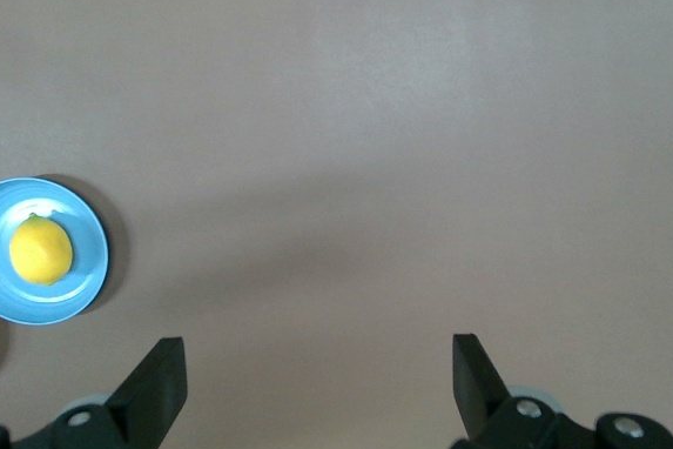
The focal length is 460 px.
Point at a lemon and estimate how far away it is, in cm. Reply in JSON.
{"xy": [40, 250], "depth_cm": 55.4}
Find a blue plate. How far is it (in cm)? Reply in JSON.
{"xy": [1, 206], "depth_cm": 59.3}
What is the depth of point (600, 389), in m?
0.640
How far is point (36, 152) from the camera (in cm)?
59.7
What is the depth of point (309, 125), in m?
0.593
